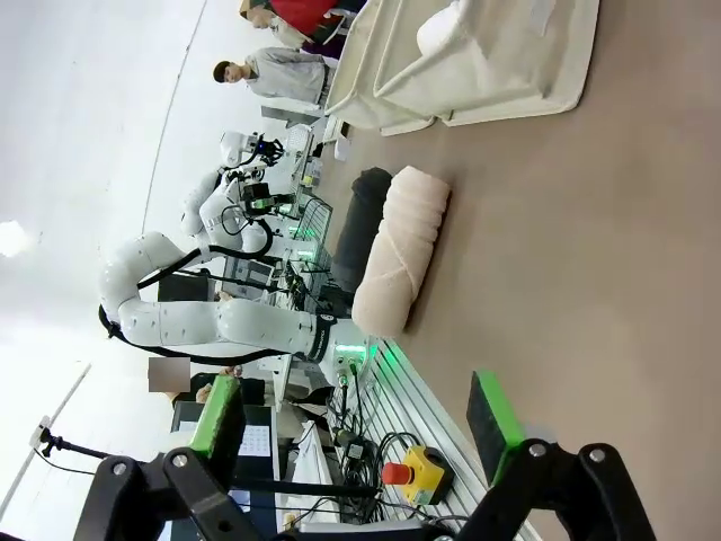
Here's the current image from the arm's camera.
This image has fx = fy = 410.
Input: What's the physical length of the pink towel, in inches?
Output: 8.5 inches
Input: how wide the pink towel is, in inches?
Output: 3.1 inches
